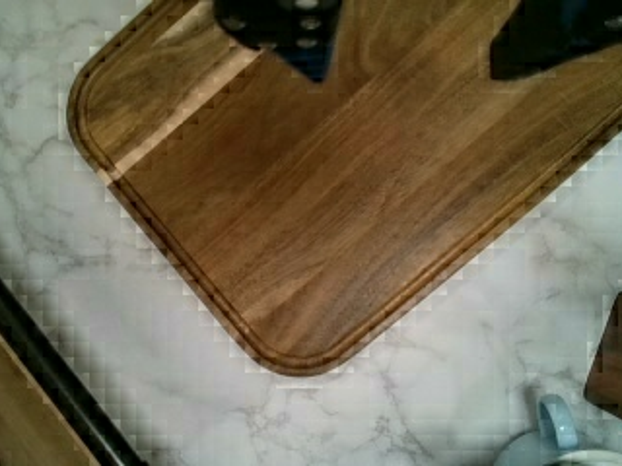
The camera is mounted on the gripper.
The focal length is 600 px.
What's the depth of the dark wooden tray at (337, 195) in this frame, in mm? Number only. 452
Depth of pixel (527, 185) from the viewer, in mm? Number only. 446
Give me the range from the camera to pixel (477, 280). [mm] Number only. 458
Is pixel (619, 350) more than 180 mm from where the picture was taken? yes
